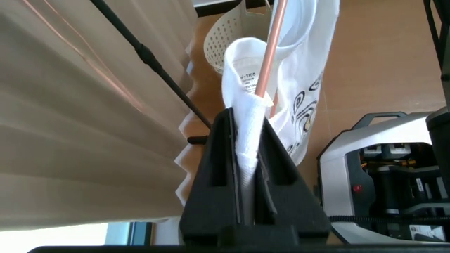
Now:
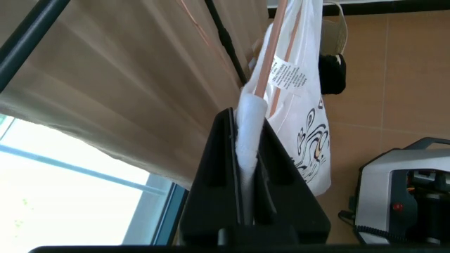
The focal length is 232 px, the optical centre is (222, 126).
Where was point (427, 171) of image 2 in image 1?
[374, 146]
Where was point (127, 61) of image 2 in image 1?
[24, 106]
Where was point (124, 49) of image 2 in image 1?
[13, 93]
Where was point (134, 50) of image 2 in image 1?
[32, 90]
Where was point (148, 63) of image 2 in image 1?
[58, 101]
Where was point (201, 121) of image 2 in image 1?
[147, 145]
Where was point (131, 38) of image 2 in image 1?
[21, 76]
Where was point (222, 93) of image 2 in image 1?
[164, 107]
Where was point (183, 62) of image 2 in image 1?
[106, 88]
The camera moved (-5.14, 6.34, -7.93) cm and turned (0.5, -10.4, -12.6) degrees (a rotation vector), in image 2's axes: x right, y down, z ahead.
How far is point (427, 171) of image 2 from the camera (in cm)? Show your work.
In image 1: (374, 146)
Lens distortion: small
Corrected for the turn = (374, 146) rotated by (-0.5, 10.4, 12.6) degrees = (433, 194)
Disparity in y = 194 - 171 = 23 px
Pixels from centre = 194 - 126 = 68 px
Depth = (focal length * move down - pixels from centre * move ahead) / disparity = (232 * 6.34 - 68 * (-7.93)) / 23 = (1470.88 - (-539.24)) / 23 = 2010.12 / 23 = 87.4 cm
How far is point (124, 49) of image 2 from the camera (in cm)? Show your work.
In image 1: (13, 93)
Lens distortion: small
Corrected for the turn = (13, 93) rotated by (-0.5, 10.4, 12.6) degrees = (89, 64)
Disparity in x = 89 - 124 = -35 px
Pixels from centre = 89 - 222 = -133 px
Depth = (focal length * move right - pixels from centre * move ahead) / disparity = (232 * (-5.14) - (-133) * (-7.93)) / (-35) = (-1192.48 - 1054.69) / (-35) = -2247.17 / (-35) = 64.2 cm
